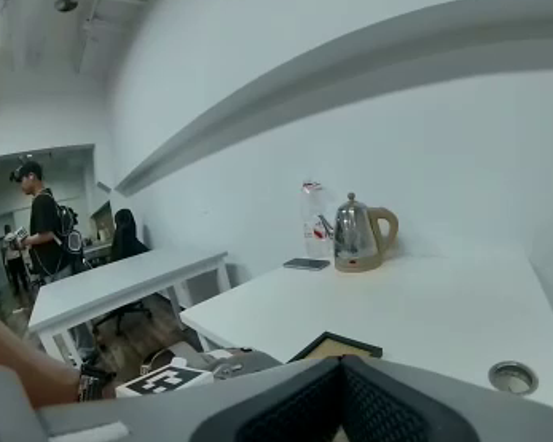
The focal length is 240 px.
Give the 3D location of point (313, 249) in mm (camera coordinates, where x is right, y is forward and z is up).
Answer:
(135, 897, -108)

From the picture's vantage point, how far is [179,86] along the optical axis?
1.298m

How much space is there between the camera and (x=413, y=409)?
0.051 meters

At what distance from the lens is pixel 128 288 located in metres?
1.018

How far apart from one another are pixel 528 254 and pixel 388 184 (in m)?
0.490

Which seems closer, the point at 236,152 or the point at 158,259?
the point at 236,152

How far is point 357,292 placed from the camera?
545 mm

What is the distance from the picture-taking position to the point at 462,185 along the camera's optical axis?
1.809 ft

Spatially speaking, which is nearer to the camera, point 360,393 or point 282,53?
point 360,393

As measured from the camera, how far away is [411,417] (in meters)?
0.050

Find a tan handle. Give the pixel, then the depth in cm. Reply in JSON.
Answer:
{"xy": [391, 228], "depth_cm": 66.0}

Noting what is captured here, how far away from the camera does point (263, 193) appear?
1149 millimetres

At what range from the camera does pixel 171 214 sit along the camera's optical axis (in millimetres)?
1998

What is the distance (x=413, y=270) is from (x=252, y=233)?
85.2 centimetres

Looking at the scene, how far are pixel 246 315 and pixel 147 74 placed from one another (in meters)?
1.936

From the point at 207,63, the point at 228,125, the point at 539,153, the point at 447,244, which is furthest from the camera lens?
the point at 228,125

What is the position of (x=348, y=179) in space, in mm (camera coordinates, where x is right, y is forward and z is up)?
(248, 824, 151)

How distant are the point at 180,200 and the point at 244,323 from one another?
148.0cm
